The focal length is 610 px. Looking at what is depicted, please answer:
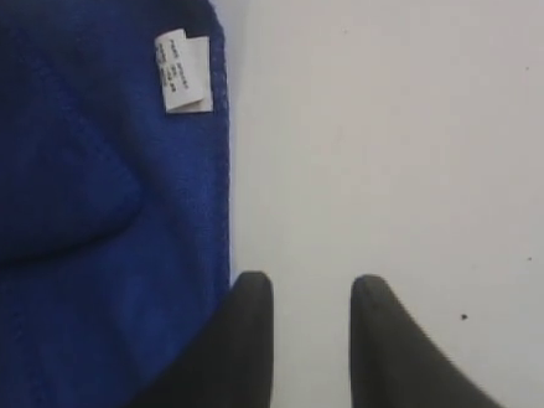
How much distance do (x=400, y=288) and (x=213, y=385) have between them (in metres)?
0.119

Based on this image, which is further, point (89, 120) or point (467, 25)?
point (89, 120)

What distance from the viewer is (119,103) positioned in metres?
0.221

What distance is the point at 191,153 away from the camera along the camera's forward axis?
213 millimetres

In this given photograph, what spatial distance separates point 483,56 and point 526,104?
0.063 feet

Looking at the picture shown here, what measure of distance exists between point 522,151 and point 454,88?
0.027 meters

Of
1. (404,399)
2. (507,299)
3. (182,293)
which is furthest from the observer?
(182,293)

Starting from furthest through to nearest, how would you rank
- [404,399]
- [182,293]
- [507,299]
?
[182,293] > [507,299] > [404,399]

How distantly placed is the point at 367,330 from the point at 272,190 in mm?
114

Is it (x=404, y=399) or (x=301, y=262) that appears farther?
(x=301, y=262)

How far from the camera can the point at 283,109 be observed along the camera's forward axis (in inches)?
7.97

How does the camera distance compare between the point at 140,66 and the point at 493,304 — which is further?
the point at 140,66

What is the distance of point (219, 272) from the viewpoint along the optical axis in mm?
211

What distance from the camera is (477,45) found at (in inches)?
7.02

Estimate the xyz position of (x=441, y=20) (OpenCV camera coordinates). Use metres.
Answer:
(0.052, -0.056, 0.182)

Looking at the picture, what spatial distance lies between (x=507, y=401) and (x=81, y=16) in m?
0.194

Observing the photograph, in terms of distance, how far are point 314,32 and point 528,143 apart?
0.076 metres

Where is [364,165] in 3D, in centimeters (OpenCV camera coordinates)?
(3.0, -1.2, 19.3)

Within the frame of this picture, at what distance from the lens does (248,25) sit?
20.6 cm

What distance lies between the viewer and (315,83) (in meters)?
0.198

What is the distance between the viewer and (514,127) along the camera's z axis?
0.175m

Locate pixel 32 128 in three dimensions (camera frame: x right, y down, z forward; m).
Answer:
(-0.088, -0.028, 0.232)

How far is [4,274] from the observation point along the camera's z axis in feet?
0.786
